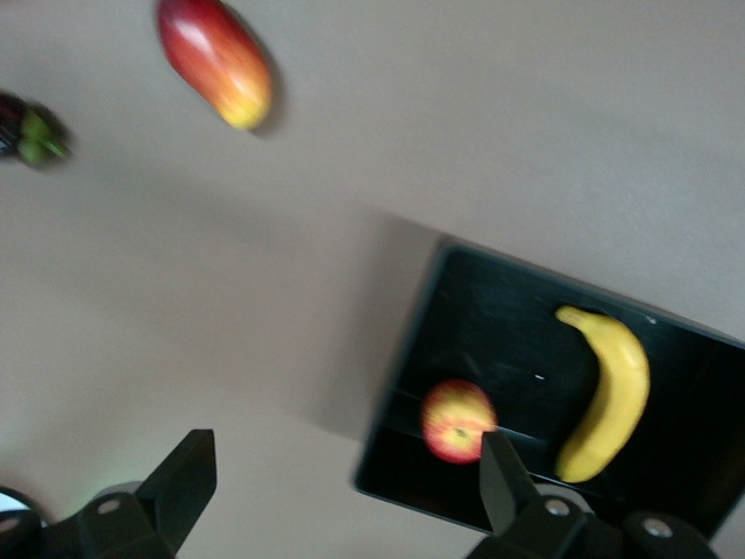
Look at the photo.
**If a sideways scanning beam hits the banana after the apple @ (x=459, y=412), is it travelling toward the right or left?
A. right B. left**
A.

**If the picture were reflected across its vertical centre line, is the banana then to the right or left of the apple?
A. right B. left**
B.

